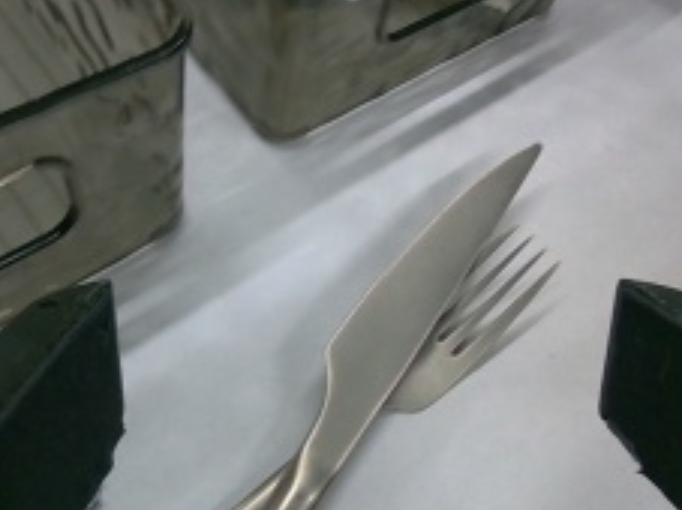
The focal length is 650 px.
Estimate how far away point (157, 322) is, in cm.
18.4
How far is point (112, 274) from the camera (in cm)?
18.9
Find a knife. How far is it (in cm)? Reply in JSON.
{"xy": [371, 349], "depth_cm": 17.3}
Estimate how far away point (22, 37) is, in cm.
21.9
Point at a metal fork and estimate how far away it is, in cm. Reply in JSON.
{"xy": [464, 337], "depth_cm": 19.6}
